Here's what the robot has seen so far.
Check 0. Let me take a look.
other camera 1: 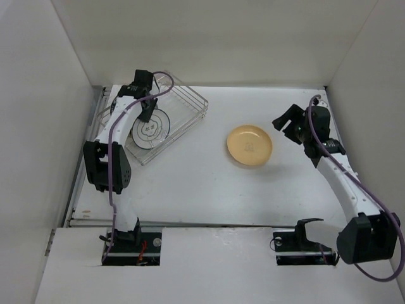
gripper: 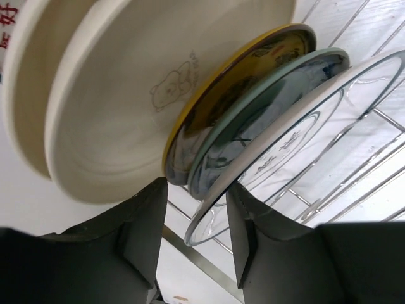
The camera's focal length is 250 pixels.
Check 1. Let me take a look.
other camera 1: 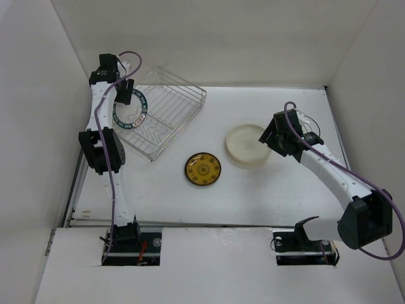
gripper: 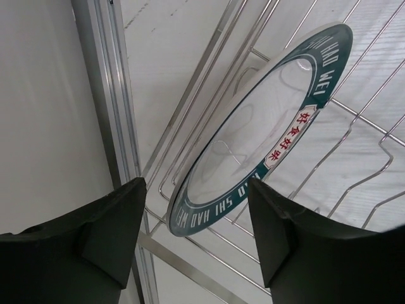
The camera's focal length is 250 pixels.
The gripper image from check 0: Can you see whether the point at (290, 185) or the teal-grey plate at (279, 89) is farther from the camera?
point at (290, 185)
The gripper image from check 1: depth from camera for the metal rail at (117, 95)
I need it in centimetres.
33.8
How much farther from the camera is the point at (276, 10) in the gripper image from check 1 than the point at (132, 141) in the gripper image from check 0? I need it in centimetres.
4.9
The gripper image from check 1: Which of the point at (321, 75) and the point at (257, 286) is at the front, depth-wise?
point at (321, 75)
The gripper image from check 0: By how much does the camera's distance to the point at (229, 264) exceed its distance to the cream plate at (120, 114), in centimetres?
22.2
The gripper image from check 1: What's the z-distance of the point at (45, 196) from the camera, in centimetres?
29.0
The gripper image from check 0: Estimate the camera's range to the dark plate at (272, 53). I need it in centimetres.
13.9
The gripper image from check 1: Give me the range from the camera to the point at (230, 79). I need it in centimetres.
26.8
